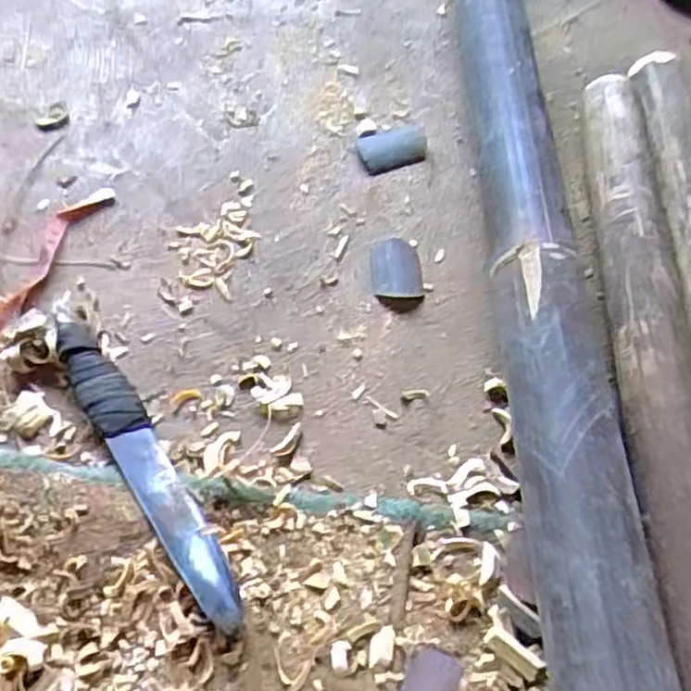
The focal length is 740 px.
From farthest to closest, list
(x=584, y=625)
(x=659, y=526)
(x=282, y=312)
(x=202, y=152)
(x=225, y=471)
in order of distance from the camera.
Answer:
(x=202, y=152), (x=282, y=312), (x=225, y=471), (x=659, y=526), (x=584, y=625)

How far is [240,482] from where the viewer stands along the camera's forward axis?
51.5 cm

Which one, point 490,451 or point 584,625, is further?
point 490,451

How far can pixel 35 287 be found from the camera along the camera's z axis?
1.935 feet

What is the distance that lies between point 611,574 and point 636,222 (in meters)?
0.29

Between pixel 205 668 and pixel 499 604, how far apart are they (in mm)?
192

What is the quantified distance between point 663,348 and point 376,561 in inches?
9.91

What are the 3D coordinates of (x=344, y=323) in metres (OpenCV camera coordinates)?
(-0.001, -0.018, 0.596)

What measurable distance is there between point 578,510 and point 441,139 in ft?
1.31

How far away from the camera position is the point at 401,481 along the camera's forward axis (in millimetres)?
531

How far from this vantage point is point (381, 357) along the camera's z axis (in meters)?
0.58

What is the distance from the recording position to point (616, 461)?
0.47 meters

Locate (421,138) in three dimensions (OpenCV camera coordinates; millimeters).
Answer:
(73, -197, 704)

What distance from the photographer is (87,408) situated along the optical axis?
0.52 meters

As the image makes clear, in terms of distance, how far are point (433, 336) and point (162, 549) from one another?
26.3cm

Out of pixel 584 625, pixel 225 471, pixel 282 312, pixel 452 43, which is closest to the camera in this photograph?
pixel 584 625

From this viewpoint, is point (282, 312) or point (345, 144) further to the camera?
point (345, 144)

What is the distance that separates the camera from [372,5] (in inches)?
31.85

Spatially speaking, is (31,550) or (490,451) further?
(490,451)

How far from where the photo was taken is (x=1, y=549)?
1.579ft

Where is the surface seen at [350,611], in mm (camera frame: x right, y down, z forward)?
(3, 173, 479)

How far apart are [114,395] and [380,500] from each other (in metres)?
0.20

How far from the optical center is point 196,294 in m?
0.60
